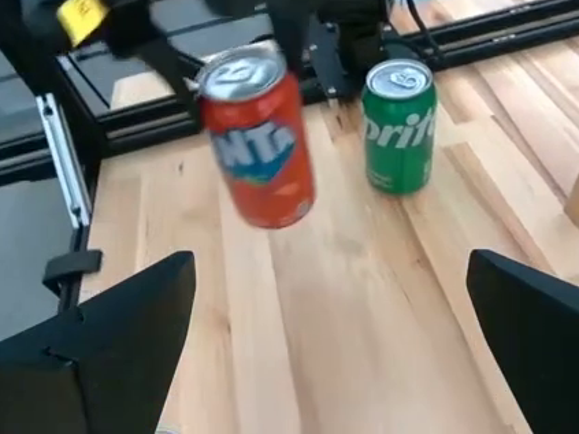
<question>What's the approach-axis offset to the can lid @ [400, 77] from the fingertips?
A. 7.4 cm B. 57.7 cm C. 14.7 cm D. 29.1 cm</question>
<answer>D.</answer>
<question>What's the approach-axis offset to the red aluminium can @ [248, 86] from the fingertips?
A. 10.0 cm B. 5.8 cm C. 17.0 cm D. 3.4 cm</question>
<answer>C.</answer>
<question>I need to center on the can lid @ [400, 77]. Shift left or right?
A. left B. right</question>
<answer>B.</answer>
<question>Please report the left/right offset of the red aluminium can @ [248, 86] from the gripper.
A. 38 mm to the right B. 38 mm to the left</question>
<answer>B.</answer>
